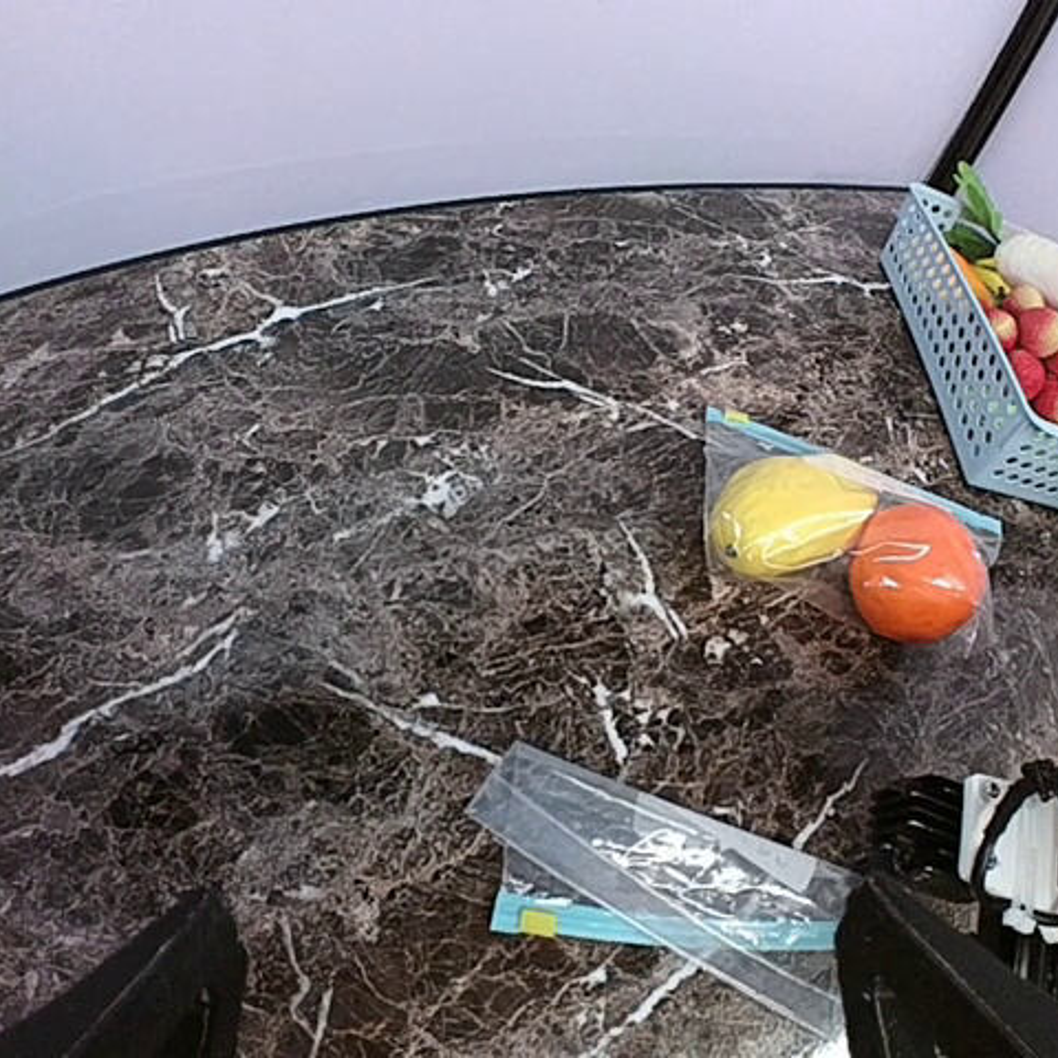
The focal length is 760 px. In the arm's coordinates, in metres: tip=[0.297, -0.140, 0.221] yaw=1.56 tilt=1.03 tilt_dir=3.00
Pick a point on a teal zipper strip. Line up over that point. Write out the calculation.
Teal zipper strip: at (580, 924)
Where the gripper would land: (425, 967)
Offset right in the image: about 0.061 m
Offset up in the image: about 0.019 m
Image right, in the arm's axes = (cos(yaw), sin(yaw)) = (cos(1.56), sin(1.56)) = (0.011, 1.000)
Image up, in the arm's axes = (-sin(yaw), cos(yaw)) = (-1.000, 0.011)
Move = offset right * image right + offset up * image up = 0.061 * (0.011, 1.000) + 0.019 * (-1.000, 0.011) = (-0.018, 0.061) m
New position = tip + move = (0.297, -0.140) + (-0.018, 0.061) = (0.279, -0.079) m
Distance to move = sqrt((-0.018)^2 + 0.061^2) = 0.064 m
Lined up already (within 0.02 m)? 0.064 >= 0.02, so no
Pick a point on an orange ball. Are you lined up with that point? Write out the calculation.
Orange ball: at (920, 578)
Where the gripper would land: (425, 967)
Offset right in the image: about 0.226 m
Offset up in the image: about 0.164 m
Image right, in the arm's axes = (cos(yaw), sin(yaw)) = (cos(1.56), sin(1.56)) = (0.011, 1.000)
Image up, in the arm's axes = (-sin(yaw), cos(yaw)) = (-1.000, 0.011)
Move = offset right * image right + offset up * image up = 0.226 * (0.011, 1.000) + 0.164 * (-1.000, 0.011) = (-0.162, 0.228) m
New position = tip + move = (0.297, -0.140) + (-0.162, 0.228) = (0.135, 0.088) m
Distance to move = sqrt((-0.162)^2 + 0.228^2) = 0.280 m
Lined up (within 0.02 m)? 0.280 >= 0.02, so no
